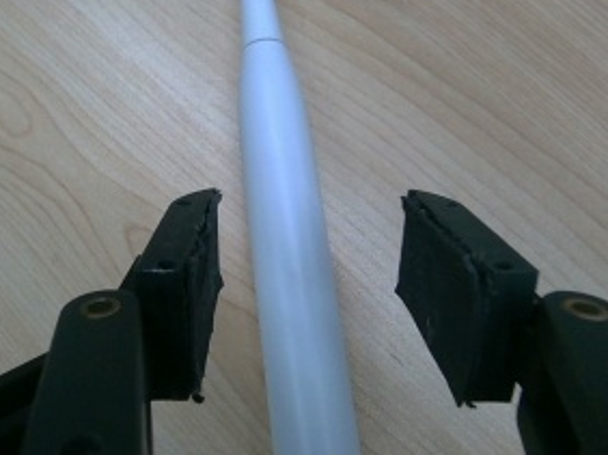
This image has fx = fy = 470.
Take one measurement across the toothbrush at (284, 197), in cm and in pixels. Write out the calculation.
Physical size ≈ 2.4 cm
Edges: (248, 203), (320, 192)
Size in the image = √((320 - 248)² + (203 - 192)²) = 73 px
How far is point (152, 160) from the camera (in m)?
0.170
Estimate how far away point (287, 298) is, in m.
0.146
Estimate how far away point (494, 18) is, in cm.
18.2
